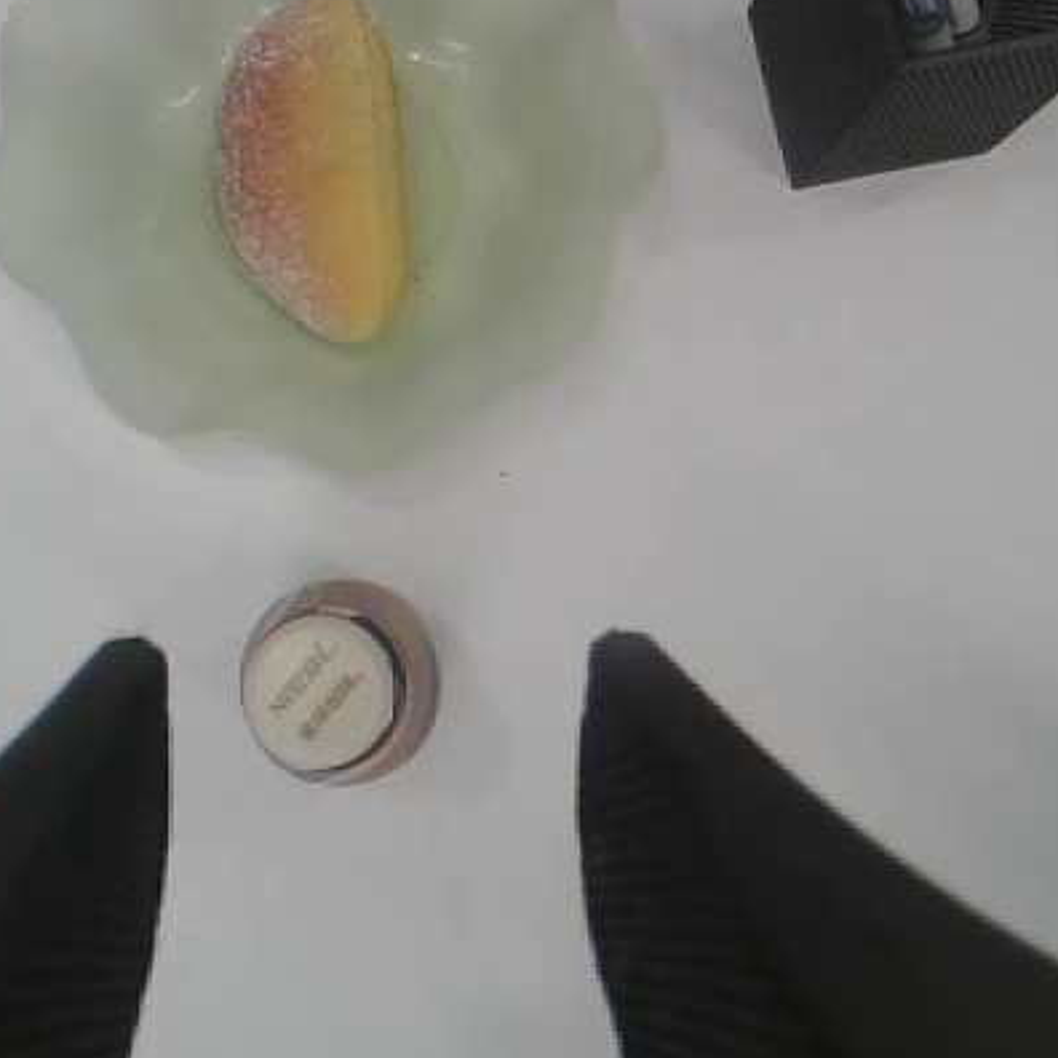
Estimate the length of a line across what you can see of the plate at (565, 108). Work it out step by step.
True span: about 20.9 cm
Edge pixels: (1, 83), (632, 195)
Span in pixels = sqrt((632 - 1)^2 + (195 - 83)^2) = 641 px
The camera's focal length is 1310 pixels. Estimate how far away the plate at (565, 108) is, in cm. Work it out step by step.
Depth = focal length * true span / span in pixels = 1310 * 20.9 / 641 = 42.7 cm
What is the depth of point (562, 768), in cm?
43.4
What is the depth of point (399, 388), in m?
0.444
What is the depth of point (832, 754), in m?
0.431
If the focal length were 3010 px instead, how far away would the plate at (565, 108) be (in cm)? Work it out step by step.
Depth = focal length * true span / span in pixels = 3010 * 20.9 / 641 = 98.1 cm
